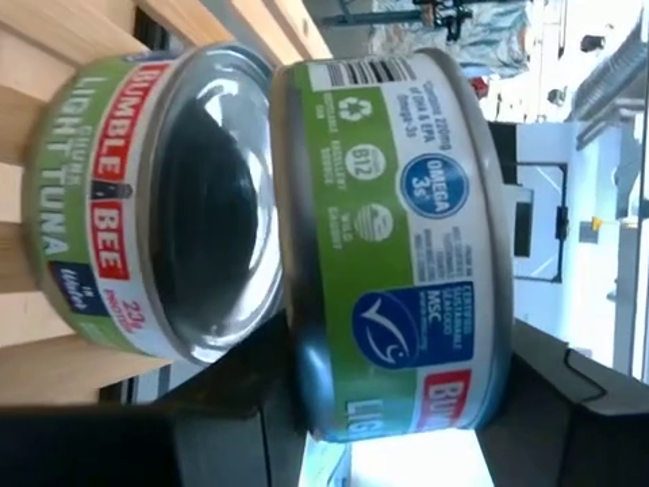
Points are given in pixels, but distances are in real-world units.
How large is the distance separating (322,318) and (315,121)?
0.106 ft

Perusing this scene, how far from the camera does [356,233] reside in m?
0.068

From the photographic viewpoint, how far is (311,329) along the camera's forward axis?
70 millimetres

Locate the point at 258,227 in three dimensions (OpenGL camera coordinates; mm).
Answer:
(-19, 5, -131)

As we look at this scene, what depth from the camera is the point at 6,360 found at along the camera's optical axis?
9.6 cm

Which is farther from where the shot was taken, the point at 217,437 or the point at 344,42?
the point at 344,42

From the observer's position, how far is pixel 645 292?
2892 millimetres

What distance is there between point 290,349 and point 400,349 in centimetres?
1.9

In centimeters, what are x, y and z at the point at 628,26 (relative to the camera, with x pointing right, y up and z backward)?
(241.7, 172.7, -339.8)

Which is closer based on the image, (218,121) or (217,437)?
(217,437)

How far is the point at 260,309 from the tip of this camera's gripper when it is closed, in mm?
42

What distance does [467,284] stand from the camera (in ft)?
0.225

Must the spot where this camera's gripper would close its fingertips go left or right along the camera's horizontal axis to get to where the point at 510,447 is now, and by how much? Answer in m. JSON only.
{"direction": "right", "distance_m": 0.019}

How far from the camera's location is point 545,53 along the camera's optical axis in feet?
12.123

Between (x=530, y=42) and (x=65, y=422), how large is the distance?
4.437 meters

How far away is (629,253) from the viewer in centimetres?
338.8

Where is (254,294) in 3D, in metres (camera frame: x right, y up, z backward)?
(-0.021, -0.015, -0.132)

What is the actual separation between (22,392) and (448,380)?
9.3 cm

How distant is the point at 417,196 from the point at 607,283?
166.92 inches

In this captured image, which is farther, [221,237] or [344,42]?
[344,42]

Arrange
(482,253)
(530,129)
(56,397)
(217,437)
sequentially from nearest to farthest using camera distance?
1. (217,437)
2. (482,253)
3. (56,397)
4. (530,129)

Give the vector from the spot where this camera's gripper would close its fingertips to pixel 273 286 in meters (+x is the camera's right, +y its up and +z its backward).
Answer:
(-0.029, 0.004, -0.032)

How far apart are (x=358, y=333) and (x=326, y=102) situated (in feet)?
0.128

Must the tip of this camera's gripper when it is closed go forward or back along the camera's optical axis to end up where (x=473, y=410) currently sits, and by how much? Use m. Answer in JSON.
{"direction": "back", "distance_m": 0.031}

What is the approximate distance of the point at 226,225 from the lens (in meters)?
0.116

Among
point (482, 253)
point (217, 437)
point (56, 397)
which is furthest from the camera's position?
point (56, 397)

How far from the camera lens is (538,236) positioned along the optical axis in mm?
3276
